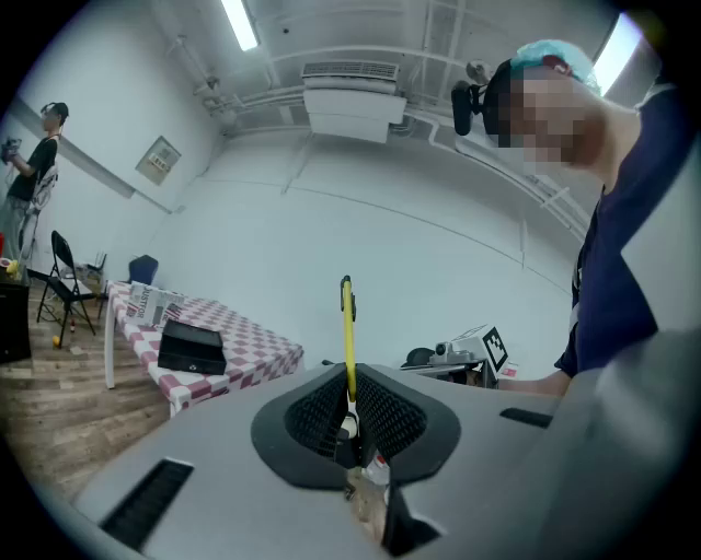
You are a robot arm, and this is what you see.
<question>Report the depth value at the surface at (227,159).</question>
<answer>About 1.9m.</answer>
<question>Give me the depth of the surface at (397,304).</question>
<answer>About 1.2m.</answer>
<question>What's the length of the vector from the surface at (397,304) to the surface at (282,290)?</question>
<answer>About 0.9m.</answer>
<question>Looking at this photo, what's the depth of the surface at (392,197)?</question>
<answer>About 1.4m.</answer>
